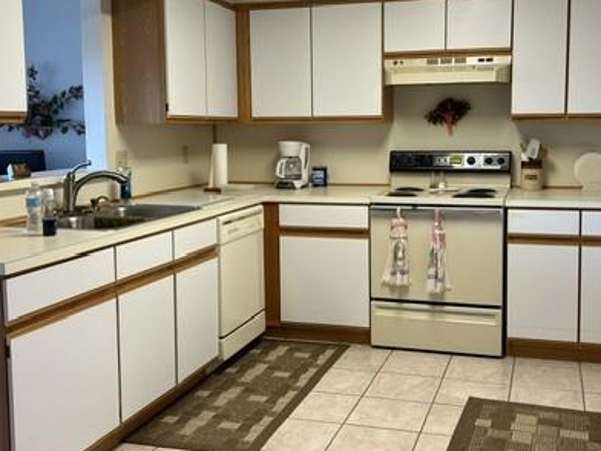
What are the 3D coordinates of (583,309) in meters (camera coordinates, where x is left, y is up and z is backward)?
(-1.53, -0.45, -3.80)

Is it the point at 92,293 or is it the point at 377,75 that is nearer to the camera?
the point at 92,293

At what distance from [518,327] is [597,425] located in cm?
90

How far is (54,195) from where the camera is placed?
338 cm

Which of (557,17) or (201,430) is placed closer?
(201,430)

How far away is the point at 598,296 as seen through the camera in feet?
12.4

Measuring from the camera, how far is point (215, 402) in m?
3.45

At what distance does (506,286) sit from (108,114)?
2.35m

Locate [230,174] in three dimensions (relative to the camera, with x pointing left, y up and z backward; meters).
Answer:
(0.49, 0.37, -5.07)

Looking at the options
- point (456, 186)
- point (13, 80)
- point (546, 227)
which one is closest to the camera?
point (13, 80)

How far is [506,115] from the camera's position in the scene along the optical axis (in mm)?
4395

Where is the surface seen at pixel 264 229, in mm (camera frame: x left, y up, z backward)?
(213, -21, -4287)

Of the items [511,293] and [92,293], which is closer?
[92,293]

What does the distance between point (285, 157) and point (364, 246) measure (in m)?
0.90

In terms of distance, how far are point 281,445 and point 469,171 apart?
2239 millimetres

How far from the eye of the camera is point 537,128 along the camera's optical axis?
4.35 meters

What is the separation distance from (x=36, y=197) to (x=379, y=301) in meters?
2.07

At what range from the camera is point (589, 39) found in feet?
12.8

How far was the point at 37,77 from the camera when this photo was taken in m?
6.45

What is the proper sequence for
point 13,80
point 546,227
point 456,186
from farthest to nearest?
point 456,186 > point 546,227 > point 13,80

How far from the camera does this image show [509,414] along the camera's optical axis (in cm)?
321

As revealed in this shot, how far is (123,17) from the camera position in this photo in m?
3.82

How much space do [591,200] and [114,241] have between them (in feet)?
8.11
